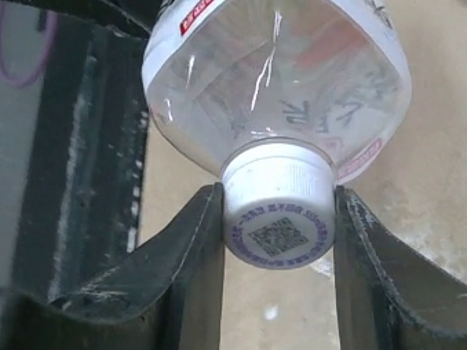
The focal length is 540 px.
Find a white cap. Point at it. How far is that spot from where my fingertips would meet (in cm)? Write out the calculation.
Where the fingertips would meet: pixel (281, 200), depth ≈ 14.9 cm
White cap: pixel (280, 185), depth ≈ 13.1 cm
Forward = object depth − fingertip depth = 13.1 − 14.9 = -1.8 cm
Right of the fingertips ≈ 0.0 cm
Down from the fingertips ≈ -0.6 cm
Distance = √(forward² + right² + down²) = √((-1.8)² + 0.0² + (-0.6)²) = 1.9 cm
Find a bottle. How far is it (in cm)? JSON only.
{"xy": [277, 75], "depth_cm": 15.5}
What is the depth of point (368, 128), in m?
0.173
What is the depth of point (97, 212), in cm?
41.2
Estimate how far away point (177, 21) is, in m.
0.170
